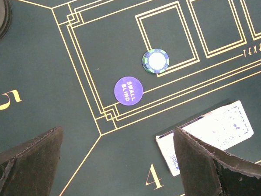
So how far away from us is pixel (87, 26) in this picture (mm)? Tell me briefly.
Approximately 302 mm.

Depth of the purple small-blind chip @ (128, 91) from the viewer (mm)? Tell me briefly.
308 mm.

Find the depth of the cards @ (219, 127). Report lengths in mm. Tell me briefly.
Roughly 308 mm.

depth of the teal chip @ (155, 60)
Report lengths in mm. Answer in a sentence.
Its depth is about 304 mm.

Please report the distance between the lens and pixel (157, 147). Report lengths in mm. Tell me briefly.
Somewhere near 317 mm.

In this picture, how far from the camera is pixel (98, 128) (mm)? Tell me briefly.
About 307 mm from the camera.

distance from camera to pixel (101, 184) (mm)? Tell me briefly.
Close to 309 mm.

